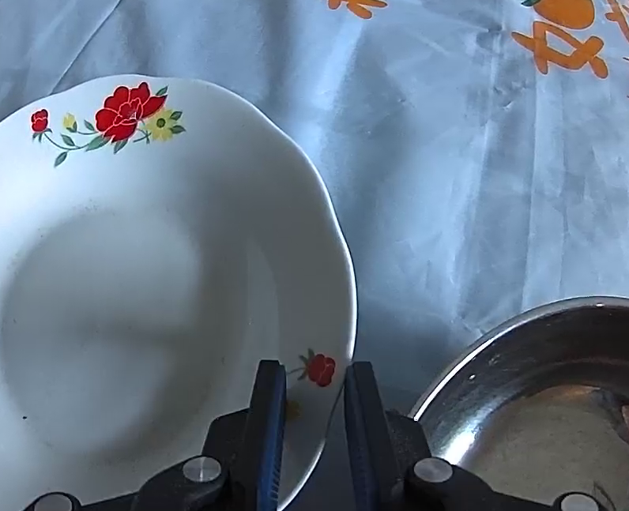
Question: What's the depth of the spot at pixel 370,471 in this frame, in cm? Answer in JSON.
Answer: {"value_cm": 7.9}

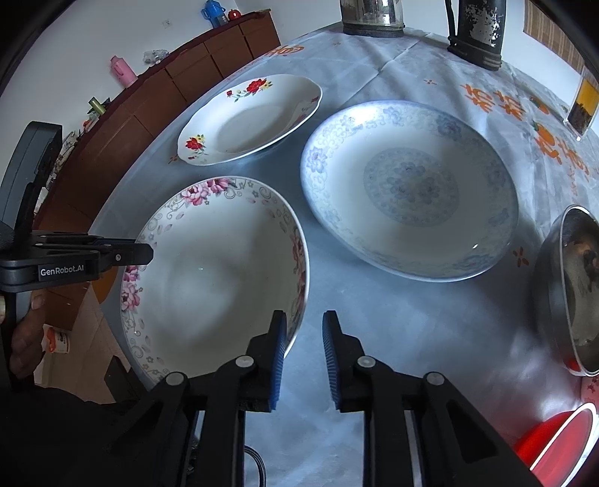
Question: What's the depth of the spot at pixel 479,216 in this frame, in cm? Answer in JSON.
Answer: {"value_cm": 13.8}

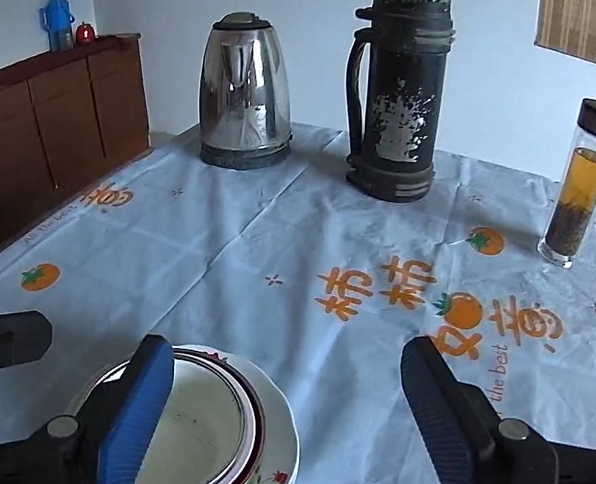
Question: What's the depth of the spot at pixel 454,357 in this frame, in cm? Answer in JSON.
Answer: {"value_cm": 38.2}

